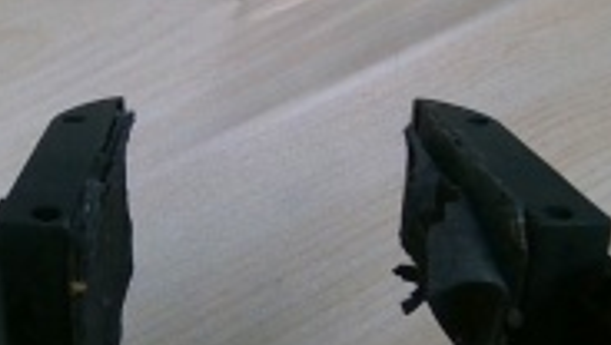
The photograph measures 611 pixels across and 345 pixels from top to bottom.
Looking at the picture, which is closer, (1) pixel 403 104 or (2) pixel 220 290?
(2) pixel 220 290

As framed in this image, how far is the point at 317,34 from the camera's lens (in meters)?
0.194

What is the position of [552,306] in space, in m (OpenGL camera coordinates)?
(0.025, -0.014, -0.080)

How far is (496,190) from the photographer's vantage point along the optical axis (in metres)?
0.084

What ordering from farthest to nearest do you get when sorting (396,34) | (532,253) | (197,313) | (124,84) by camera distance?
(396,34) → (124,84) → (197,313) → (532,253)

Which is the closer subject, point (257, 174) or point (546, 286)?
point (546, 286)

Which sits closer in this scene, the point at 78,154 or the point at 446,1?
the point at 78,154

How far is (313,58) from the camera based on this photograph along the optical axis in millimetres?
190

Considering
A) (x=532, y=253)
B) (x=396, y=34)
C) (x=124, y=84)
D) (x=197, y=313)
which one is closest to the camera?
(x=532, y=253)

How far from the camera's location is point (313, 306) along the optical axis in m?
0.160

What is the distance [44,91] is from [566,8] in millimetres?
146

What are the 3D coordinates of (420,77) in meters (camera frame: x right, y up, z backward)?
(0.029, 0.025, -0.193)

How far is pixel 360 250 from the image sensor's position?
0.550 feet

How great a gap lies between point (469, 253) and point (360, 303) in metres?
0.080

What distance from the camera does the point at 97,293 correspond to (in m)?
0.081

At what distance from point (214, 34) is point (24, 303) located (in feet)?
0.413

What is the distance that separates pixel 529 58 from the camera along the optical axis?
0.202 metres

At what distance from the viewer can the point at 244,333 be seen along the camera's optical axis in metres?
0.154

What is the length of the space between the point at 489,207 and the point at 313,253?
84mm

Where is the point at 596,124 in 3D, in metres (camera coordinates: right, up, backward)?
(0.073, 0.013, -0.195)

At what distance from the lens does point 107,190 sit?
0.086 m

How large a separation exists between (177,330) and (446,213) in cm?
7.9
